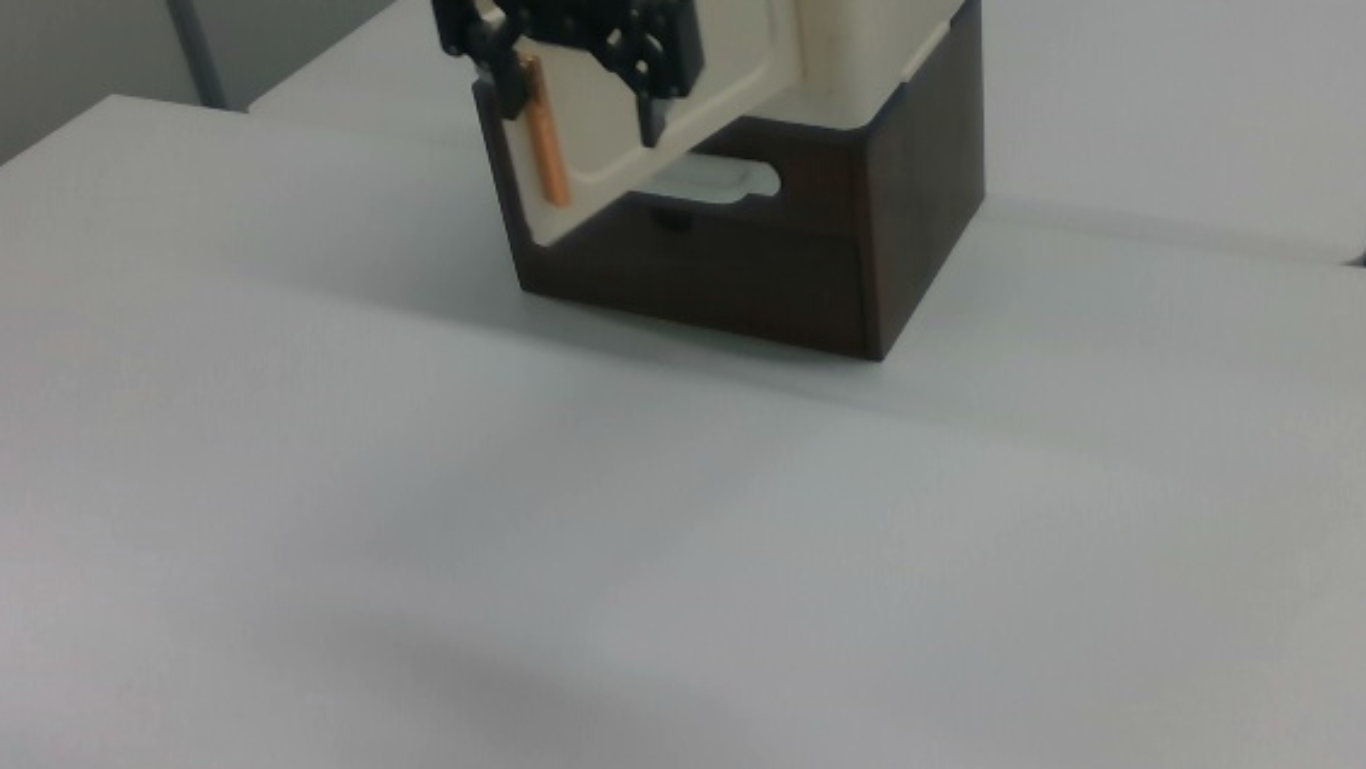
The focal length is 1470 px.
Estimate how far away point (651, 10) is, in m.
0.737
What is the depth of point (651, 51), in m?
0.787
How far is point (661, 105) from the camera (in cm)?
79.3
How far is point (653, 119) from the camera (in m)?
0.804
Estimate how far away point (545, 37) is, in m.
0.780
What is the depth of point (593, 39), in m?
0.760
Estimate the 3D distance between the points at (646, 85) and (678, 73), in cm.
2.3
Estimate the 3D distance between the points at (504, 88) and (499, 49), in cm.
3.6
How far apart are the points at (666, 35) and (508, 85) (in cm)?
12.3
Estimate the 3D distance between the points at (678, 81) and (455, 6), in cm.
12.8
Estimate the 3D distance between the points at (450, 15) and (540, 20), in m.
0.055
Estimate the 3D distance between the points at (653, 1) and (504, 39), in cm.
9.2
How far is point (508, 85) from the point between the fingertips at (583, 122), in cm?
4.7
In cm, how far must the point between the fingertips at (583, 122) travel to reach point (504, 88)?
4.9
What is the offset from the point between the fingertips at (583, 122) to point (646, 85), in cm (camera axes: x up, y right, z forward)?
1.4, 3.8, -5.7
